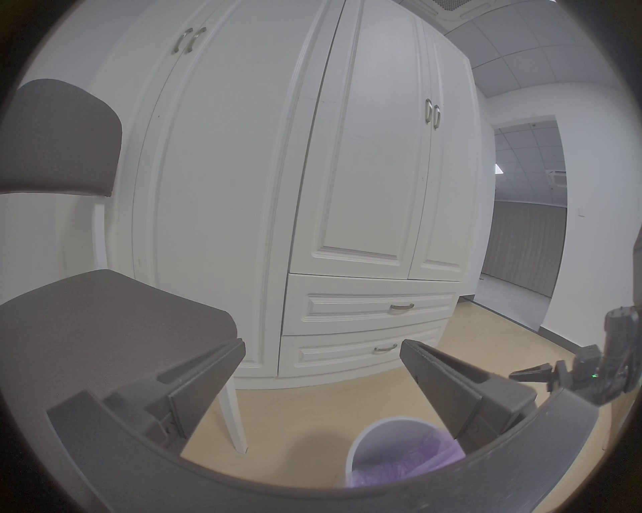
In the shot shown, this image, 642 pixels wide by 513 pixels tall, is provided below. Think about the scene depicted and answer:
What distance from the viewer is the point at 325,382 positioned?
570mm

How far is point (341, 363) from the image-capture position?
0.550 meters

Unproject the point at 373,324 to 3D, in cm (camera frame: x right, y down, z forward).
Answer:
(17.8, 22.6, 54.1)

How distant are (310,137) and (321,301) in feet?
1.370

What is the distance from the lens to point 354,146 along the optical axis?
396mm

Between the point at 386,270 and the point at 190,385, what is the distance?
0.528 meters

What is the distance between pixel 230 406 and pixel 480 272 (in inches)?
106.26

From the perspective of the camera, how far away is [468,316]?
1352 mm

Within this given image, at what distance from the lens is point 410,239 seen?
51.7cm

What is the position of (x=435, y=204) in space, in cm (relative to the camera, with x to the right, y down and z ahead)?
(40.3, -18.4, 52.3)

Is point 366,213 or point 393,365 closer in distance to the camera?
point 366,213

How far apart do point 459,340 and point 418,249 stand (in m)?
0.957

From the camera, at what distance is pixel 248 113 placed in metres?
0.304

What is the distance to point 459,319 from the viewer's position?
49.62 inches

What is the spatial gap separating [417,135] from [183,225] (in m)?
0.708

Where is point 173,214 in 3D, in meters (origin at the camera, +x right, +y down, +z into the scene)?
(-0.330, -0.095, 0.309)

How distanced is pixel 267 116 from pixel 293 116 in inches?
2.42

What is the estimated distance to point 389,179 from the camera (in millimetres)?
447

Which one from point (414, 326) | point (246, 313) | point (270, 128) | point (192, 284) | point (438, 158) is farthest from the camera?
point (414, 326)

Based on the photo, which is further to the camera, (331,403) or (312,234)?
(331,403)

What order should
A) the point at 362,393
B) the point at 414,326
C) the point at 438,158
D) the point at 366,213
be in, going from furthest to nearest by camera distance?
the point at 414,326, the point at 362,393, the point at 438,158, the point at 366,213

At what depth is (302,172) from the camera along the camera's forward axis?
0.378m

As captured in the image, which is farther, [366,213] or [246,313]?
[366,213]
